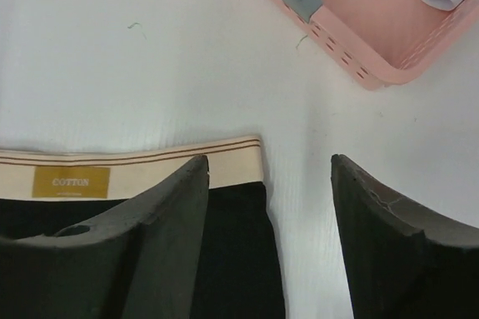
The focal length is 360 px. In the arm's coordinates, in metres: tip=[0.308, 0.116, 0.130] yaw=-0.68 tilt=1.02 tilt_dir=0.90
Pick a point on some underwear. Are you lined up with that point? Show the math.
Underwear: pixel (15, 194)
Spot straight below the gripper: (274, 164)
Offset right in the picture ≈ -0.194 m
Offset up in the picture ≈ -0.022 m
Picture right, in the arm's axes = (cos(yaw), sin(yaw)) = (cos(-0.68), sin(-0.68)) = (0.778, -0.629)
Picture up, in the arm's axes = (-sin(yaw), cos(yaw)) = (0.629, 0.778)
Move = offset right × picture right + offset up × picture up = -0.194 × (0.778, -0.629) + (-0.022) × (0.629, 0.778) = (-0.165, 0.105) m
New position = tip + move = (0.308, 0.116) + (-0.165, 0.105) = (0.143, 0.221) m
Distance to move = √((-0.165)² + 0.105²) = 0.196 m
Lined up (within 0.02 m)? 0.196 ≥ 0.02, so no
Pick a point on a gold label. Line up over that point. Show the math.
Gold label: pixel (69, 181)
Spot straight below the gripper: (274, 164)
Offset right in the picture ≈ -0.152 m
Offset up in the picture ≈ -0.012 m
Picture right, in the arm's axes = (cos(yaw), sin(yaw)) = (cos(-0.68), sin(-0.68)) = (0.778, -0.629)
Picture up, in the arm's axes = (-sin(yaw), cos(yaw)) = (0.629, 0.778)
Move = offset right × picture right + offset up × picture up = -0.152 × (0.778, -0.629) + (-0.012) × (0.629, 0.778) = (-0.126, 0.086) m
New position = tip + move = (0.308, 0.116) + (-0.126, 0.086) = (0.182, 0.202) m
Distance to move = √((-0.126)² + 0.086²) = 0.153 m
Lined up before the move (within 0.02 m)? 0.153 ≥ 0.02, so no
